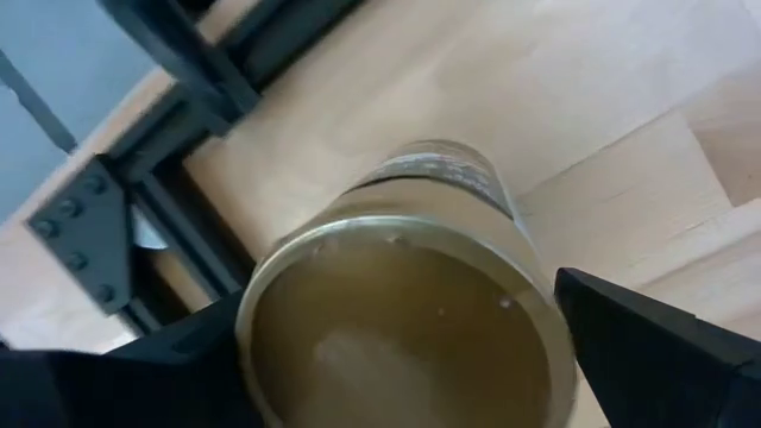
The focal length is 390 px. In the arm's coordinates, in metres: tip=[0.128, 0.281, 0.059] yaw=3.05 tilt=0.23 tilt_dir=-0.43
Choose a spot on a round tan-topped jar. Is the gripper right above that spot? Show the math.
Round tan-topped jar: at (404, 321)
Going straight down, the gripper lands at: (419, 285)
Error right in the image ≈ 0.002 m
Error up in the image ≈ 0.011 m, ignoring height (the point only appears below the landing spot because of the viewpoint)
Image right, in the arm's axes = (cos(yaw), sin(yaw)) = (cos(3.05), sin(3.05)) = (-0.996, 0.091)
Image up, in the arm's axes = (-sin(yaw), cos(yaw)) = (-0.091, -0.996)
Move = error right × image right + error up × image up = 0.002 × (-0.996, 0.091) + 0.011 × (-0.091, -0.996) = (-0.003, -0.011) m
New position = tip + move = (0.128, 0.281) + (-0.003, -0.011) = (0.125, 0.270) m
Distance to move = √((-0.003)² + (-0.011)²) = 0.011 m
Lined up (within 0.02 m)? 0.011 < 0.02, so yes
